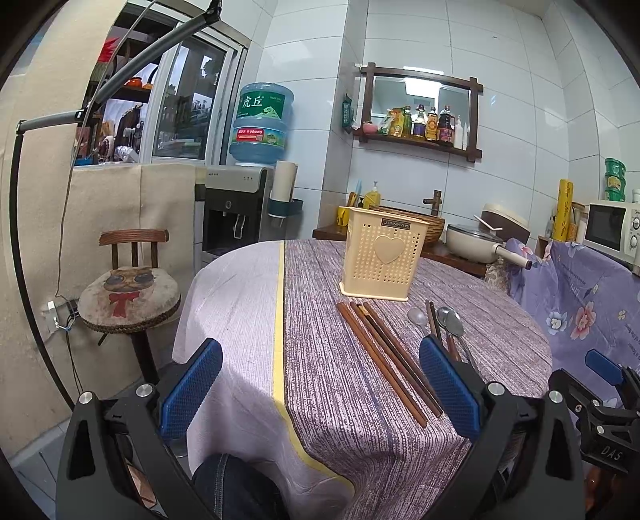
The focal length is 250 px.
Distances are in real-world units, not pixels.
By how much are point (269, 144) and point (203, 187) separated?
363 mm

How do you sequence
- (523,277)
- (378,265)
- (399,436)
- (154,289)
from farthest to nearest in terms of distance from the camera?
(523,277) > (154,289) > (378,265) > (399,436)

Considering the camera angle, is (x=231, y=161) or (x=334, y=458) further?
(x=231, y=161)

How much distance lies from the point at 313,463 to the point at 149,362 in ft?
2.137

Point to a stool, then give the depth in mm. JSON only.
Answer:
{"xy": [128, 294], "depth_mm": 483}

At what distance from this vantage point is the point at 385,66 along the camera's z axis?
112.9 cm

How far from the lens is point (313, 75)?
0.951m

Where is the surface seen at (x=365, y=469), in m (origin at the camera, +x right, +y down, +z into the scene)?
(0.045, 0.201, 0.181)

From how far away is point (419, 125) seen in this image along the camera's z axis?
1111mm

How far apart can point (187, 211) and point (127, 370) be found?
730 mm

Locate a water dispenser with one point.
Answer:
[234, 212]

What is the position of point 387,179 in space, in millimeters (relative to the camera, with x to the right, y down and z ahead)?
(390, -527, 1342)

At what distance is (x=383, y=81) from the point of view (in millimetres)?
1169

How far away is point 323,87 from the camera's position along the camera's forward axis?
957 mm

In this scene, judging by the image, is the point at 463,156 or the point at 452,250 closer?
the point at 452,250

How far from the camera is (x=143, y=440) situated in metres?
0.040

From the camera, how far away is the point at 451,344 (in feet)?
0.990

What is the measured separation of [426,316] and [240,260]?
409 mm

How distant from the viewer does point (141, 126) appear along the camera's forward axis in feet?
2.160
